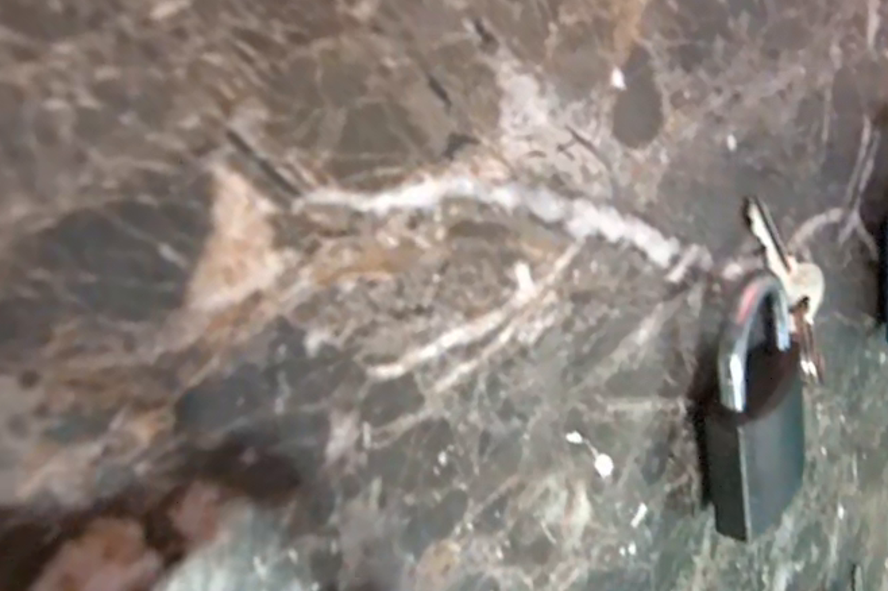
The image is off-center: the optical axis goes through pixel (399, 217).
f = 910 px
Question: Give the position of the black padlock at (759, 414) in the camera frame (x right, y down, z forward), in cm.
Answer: [7.7, 4.1, 18.2]

